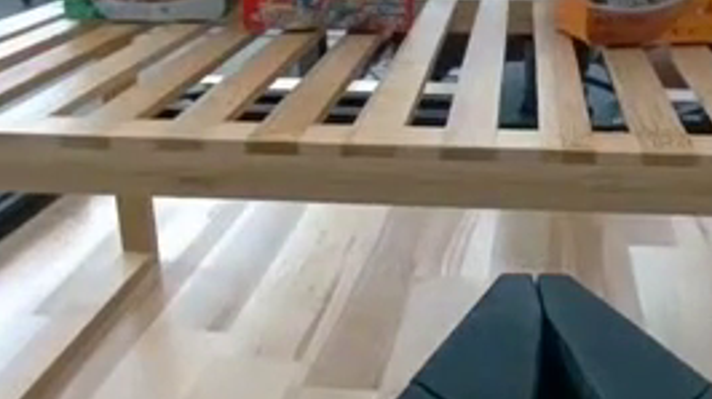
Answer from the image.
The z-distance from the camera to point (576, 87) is 29 centimeters.
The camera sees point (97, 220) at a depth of 64 centimeters.
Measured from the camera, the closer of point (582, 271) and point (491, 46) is point (491, 46).
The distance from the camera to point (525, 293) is 10 centimeters.
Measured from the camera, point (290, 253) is 57 centimeters away.
